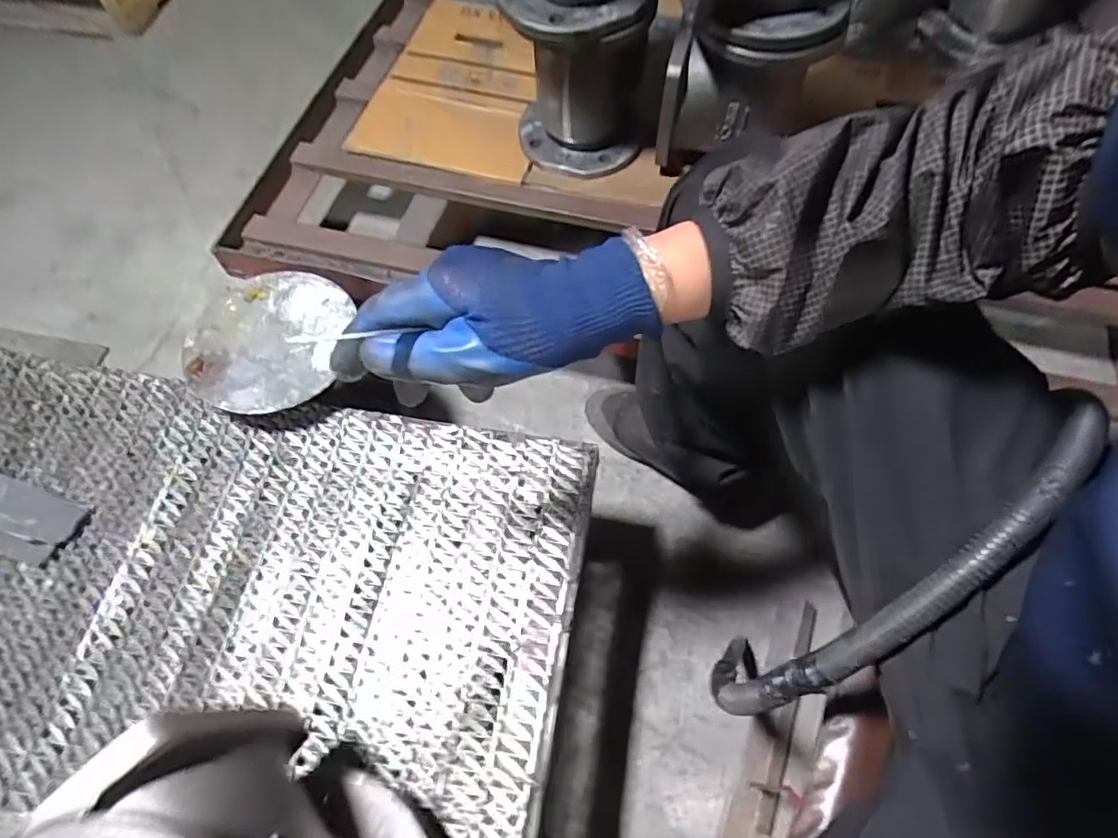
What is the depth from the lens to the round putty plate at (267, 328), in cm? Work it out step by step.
Edge pixels: (183, 342), (335, 342)
True span parallel to the image plane: about 15.1 cm
Span in pixels = 335 - 183 = 152 px
Focal length: about 610 px
Depth = focal length * true span / span in pixels = 610 * 15.1 / 152 = 60.6 cm
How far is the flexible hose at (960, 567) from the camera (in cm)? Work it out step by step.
Edge pixels: (726, 712), (1108, 417)
True span parallel to the image plane: about 31.6 cm
Span in pixels = sqrt((1108 - 726)^2 + (712 - 417)^2) = 483 px
Depth = focal length * true span / span in pixels = 610 * 31.6 / 483 = 39.9 cm
